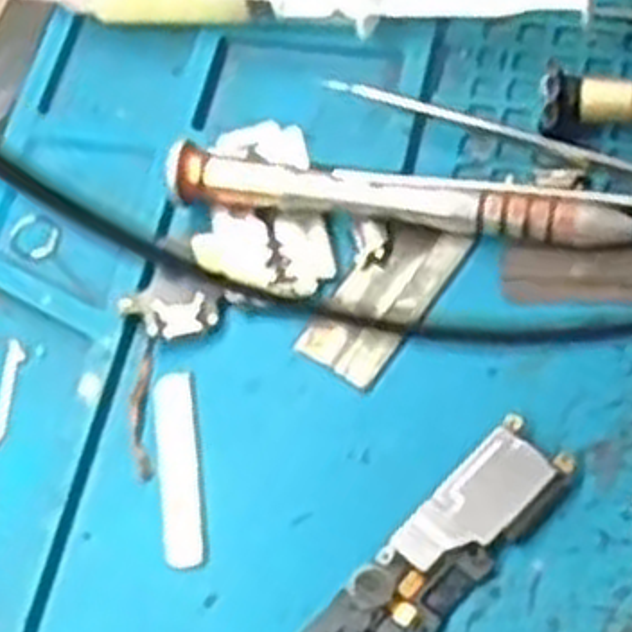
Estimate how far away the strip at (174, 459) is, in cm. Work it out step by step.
Opposite edges: (171, 372), (185, 570)
True span ≈ 3.7 cm
Span in the image = √((185 - 171)² + (570 - 372)²) = 198 px
Focal length ≈ 1360 px
Distance from the camera = focal length · true span / span in the image = 1360 · 3.7 / 198 = 25.4 cm
